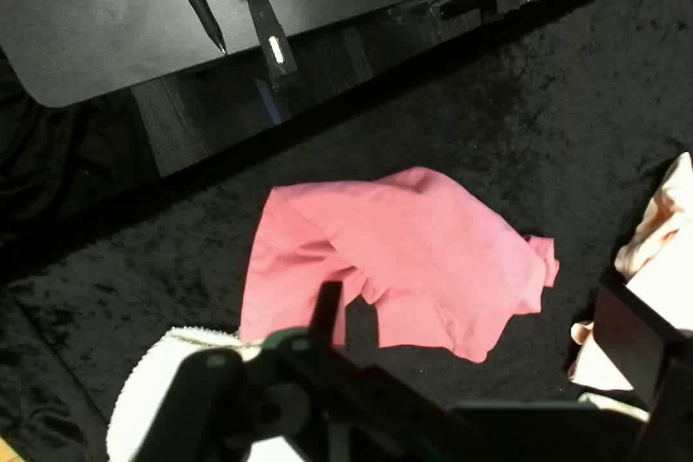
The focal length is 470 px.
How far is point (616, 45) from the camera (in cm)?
42.4
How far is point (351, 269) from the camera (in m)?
0.426
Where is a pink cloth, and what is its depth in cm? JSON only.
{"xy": [432, 256], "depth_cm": 39.0}
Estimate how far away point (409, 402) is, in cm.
8.7
